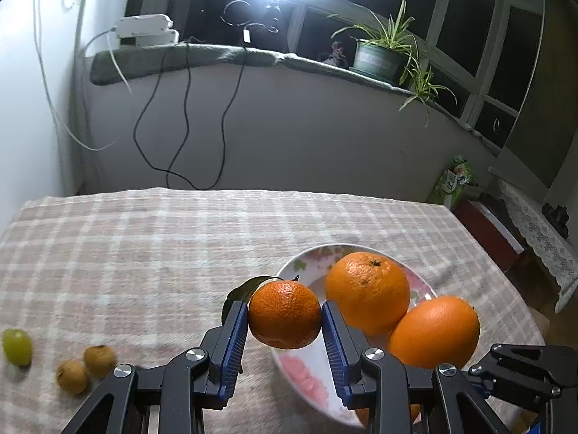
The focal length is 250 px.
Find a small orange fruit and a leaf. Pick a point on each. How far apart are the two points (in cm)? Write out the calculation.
Small orange fruit: pixel (284, 309), depth ~ 11.0 cm
Leaf: pixel (243, 292), depth ~ 12.9 cm
Offset in the image plane ~ 2.2 cm
Depth offset = 12.9 - 11.0 = 1.9 cm
Distance = sqrt(offset in the image plane**2 + depth offset**2) = sqrt(2.2**2 + 1.9**2) = 2.9 cm
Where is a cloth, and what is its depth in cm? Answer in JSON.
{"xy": [135, 273], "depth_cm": 20.5}
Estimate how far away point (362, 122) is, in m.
0.599
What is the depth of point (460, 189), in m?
0.749
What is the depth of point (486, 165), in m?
0.838
